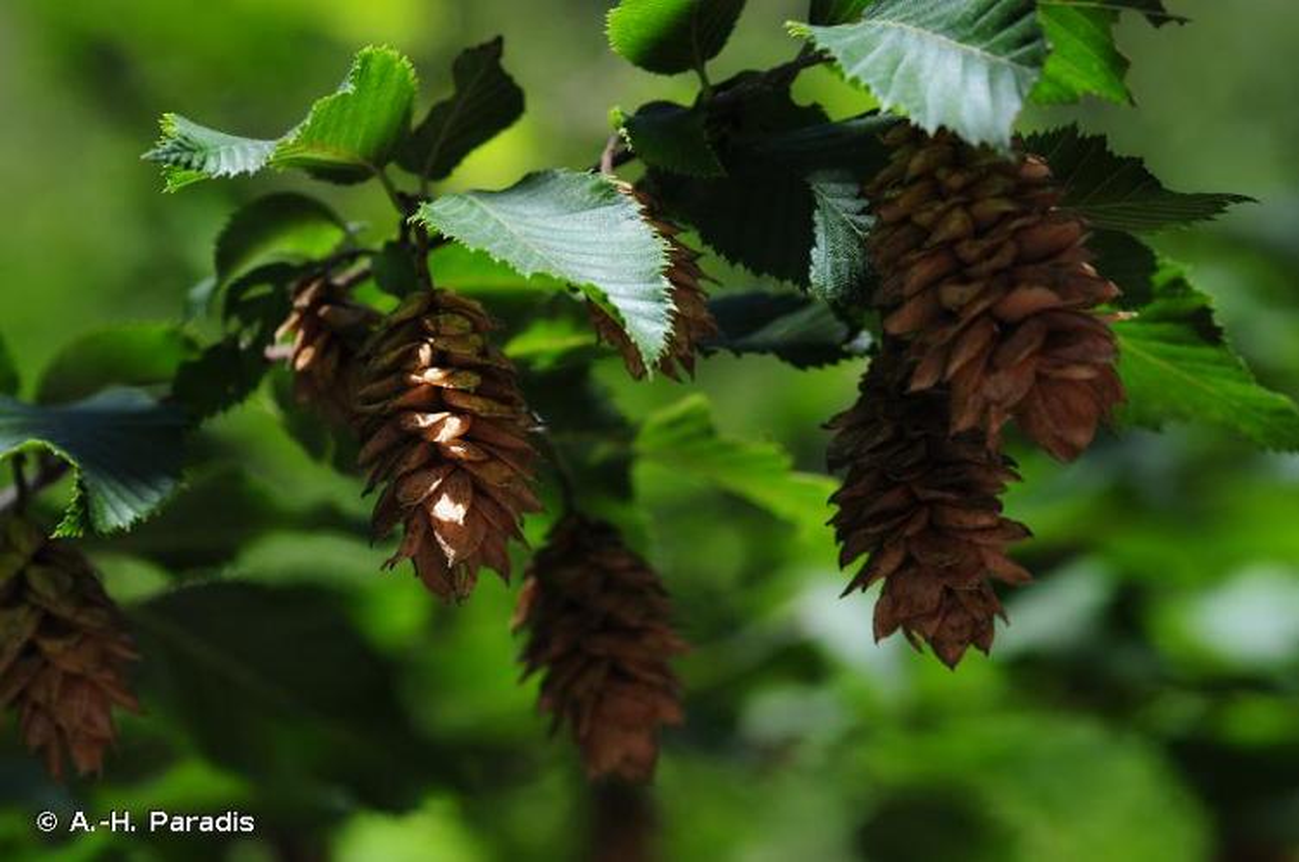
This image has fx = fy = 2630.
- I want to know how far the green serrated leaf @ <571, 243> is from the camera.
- Approx. 38.0 centimeters
